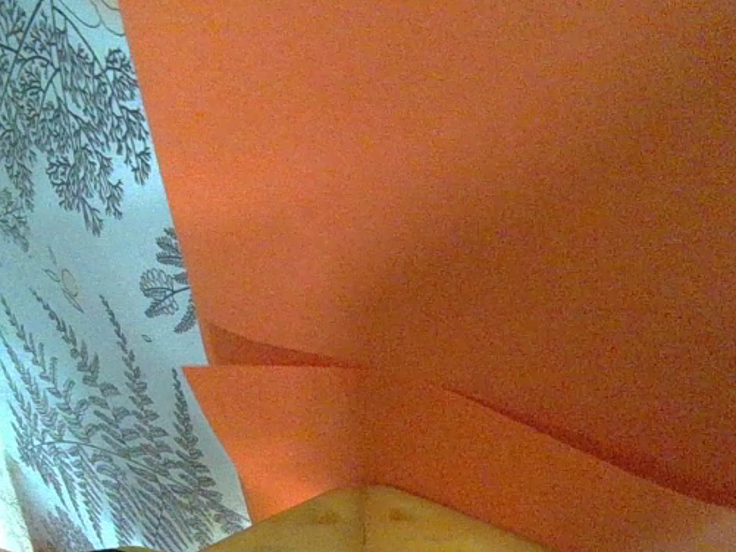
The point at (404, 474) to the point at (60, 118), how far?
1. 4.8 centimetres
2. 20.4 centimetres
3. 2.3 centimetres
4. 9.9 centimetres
4
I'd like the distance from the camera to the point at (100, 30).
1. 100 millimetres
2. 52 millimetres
1
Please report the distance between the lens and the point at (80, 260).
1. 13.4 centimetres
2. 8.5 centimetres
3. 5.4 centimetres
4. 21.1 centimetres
1
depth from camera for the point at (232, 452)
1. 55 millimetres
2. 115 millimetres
2
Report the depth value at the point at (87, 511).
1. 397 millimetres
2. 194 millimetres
2
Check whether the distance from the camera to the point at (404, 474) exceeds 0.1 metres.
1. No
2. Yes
1
